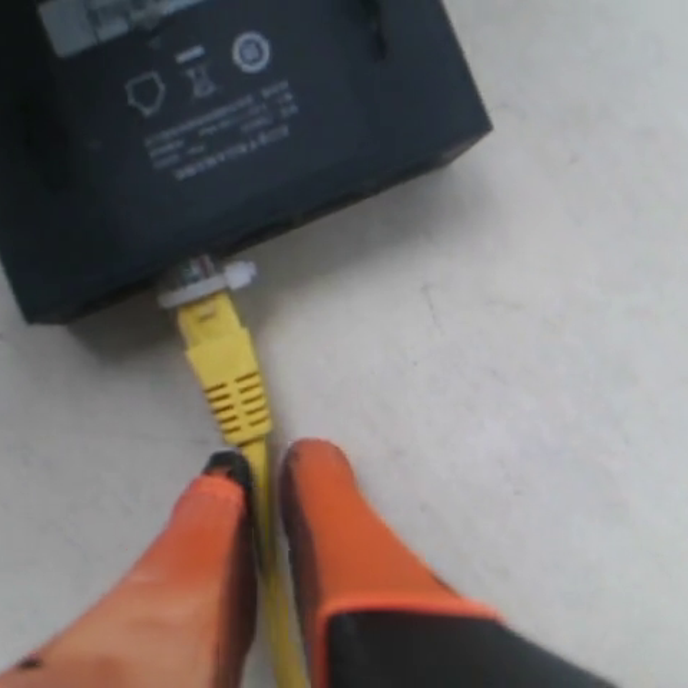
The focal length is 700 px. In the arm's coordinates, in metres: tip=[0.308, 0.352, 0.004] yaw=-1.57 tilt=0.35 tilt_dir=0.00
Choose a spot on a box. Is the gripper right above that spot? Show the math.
Box: at (192, 131)
Where the gripper would land: (270, 492)
Gap right in the image ≈ -0.014 m
Gap up in the image ≈ 0.061 m
Image right, in the arm's axes = (cos(yaw), sin(yaw)) = (cos(-1.57), sin(-1.57)) = (0.001, -1.000)
Image up, in the arm's axes = (-sin(yaw), cos(yaw)) = (1.000, 0.001)
Move = gap right × image right + gap up × image up = -0.014 × (0.001, -1.000) + 0.061 × (1.000, 0.001) = (0.061, 0.014) m
Target = tip + move = (0.308, 0.352) + (0.061, 0.014) = (0.369, 0.366) m
Length of the move = √(0.061² + 0.014²) = 0.063 m
Lined up (within 0.02 m)? 0.063 ≥ 0.02, so no
